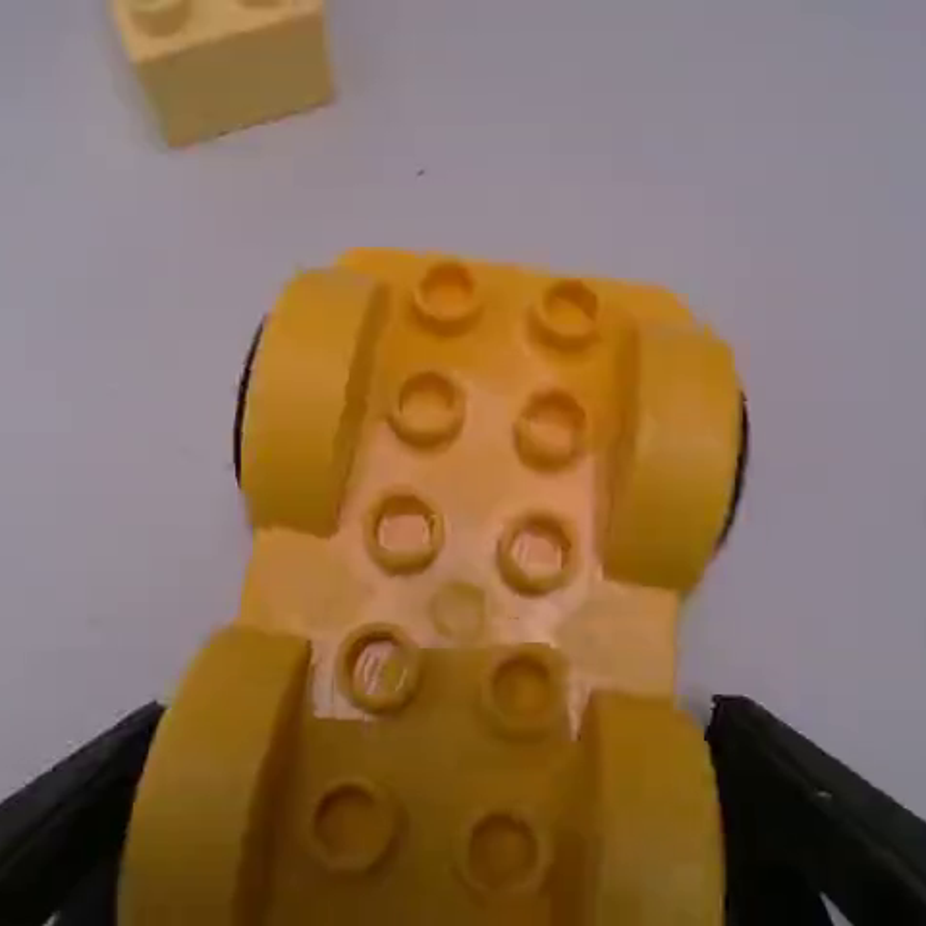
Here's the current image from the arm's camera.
Q1. Report the horizontal and vertical correction that brings the gripper in line with the yellow lego block at [222, 66]. Use m.
A1. 0.037 left, 0.078 up

Q2. 0.05 m forward along the gripper axis — would that still leave it short of the yellow lego block at [222, 66]? True or false?
A2. true

